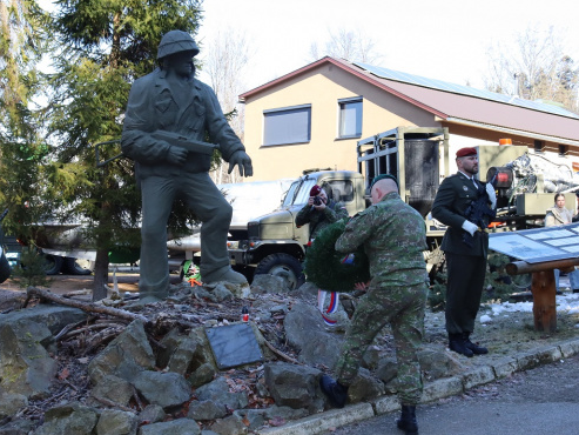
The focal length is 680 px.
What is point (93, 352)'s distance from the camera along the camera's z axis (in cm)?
576

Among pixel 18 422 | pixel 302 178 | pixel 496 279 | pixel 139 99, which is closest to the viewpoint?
pixel 18 422

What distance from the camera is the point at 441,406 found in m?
5.61

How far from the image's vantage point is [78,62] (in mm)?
11389

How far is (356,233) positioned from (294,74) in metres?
20.3

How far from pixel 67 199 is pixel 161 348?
20.3 feet

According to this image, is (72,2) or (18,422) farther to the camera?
(72,2)

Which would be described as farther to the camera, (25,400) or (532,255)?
(532,255)

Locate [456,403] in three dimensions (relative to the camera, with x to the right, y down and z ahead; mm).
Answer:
(1362, 1525, 5667)

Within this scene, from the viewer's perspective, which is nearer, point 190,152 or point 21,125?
point 190,152

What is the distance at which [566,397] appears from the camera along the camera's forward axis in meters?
5.74

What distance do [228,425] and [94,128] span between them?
728cm

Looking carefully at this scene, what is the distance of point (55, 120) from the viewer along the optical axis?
1097 centimetres

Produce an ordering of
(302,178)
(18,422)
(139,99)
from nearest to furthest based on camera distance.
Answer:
(18,422) → (139,99) → (302,178)

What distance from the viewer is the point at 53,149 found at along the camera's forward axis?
11.4m

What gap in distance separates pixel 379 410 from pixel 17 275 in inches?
306

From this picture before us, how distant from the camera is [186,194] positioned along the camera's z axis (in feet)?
23.3

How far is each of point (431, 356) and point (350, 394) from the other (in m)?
1.12

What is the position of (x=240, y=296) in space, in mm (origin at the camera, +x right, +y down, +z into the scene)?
(-523, 840, 7207)

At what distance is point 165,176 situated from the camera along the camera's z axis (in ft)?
22.7

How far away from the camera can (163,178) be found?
6.92m

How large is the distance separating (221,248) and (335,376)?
8.77 feet

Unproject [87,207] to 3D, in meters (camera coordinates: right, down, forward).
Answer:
(-3.35, -0.17, 11.15)
